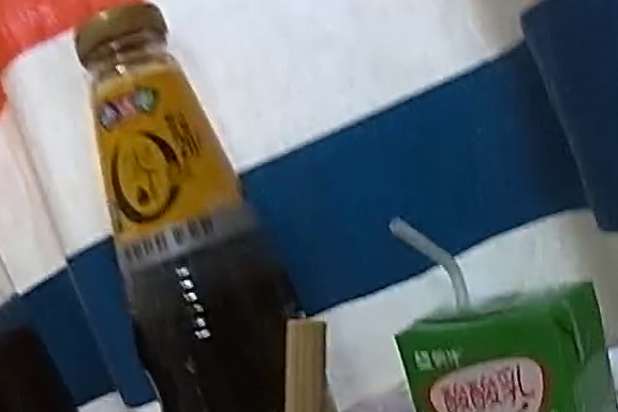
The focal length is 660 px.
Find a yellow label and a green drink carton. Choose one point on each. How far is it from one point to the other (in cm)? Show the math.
Yellow label: at (159, 151), depth: about 19.9 cm
Green drink carton: at (511, 384), depth: about 20.6 cm
Offset in the image plane: about 13.5 cm
Depth offset = 20.6 - 19.9 = 0.7 cm
Straight-line distance = sqrt(offset in the image plane^2 + depth offset^2) = sqrt(13.5^2 + 0.7^2) = 13.5 cm
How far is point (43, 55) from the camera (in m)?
0.219
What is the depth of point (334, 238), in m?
0.249
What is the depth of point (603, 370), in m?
0.206
